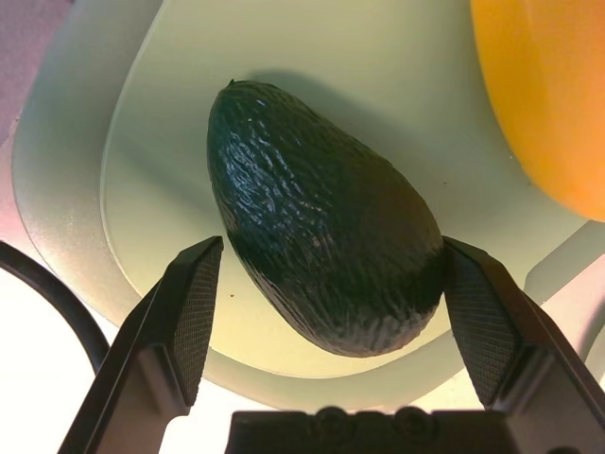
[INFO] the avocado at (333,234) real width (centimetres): 5.5
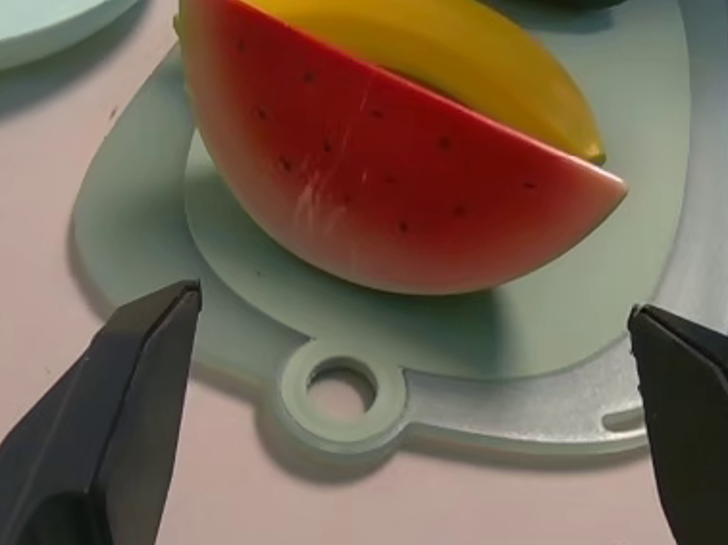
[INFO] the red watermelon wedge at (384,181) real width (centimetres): 5.4
